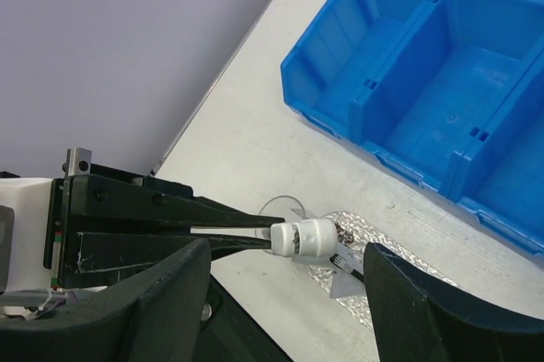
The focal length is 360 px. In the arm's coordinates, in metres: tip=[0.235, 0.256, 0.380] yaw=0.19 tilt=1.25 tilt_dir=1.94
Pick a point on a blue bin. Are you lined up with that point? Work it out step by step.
Blue bin: pixel (522, 179)
Going straight down, the gripper lands at: (426, 305)
Error right in the image: about 0.132 m
Error up in the image: about 0.149 m
Image right, in the arm's axes = (cos(yaw), sin(yaw)) = (cos(0.19), sin(0.19)) = (0.982, 0.189)
Image up, in the arm's axes = (-sin(yaw), cos(yaw)) = (-0.189, 0.982)
Move = error right * image right + error up * image up = 0.132 * (0.982, 0.189) + 0.149 * (-0.189, 0.982) = (0.101, 0.171) m
Goal = tip + move = (0.235, 0.256) + (0.101, 0.171) = (0.336, 0.427) m
Distance to move = sqrt(0.101^2 + 0.171^2) = 0.199 m
Lined up (within 0.02 m)? 0.199 >= 0.02, so no
